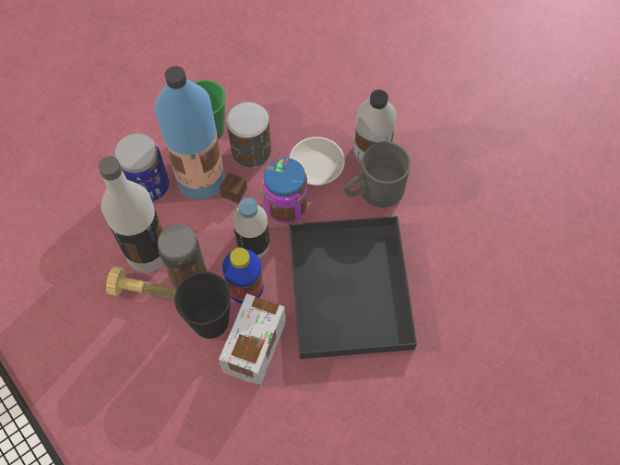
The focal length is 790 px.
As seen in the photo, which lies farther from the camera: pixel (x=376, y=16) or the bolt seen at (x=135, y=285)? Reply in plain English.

That would be pixel (x=376, y=16).

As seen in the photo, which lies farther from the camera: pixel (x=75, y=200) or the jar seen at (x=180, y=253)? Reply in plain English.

That would be pixel (x=75, y=200).

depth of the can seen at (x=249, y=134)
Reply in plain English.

1.36 metres or so.

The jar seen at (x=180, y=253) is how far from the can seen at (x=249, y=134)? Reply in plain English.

approx 0.26 metres

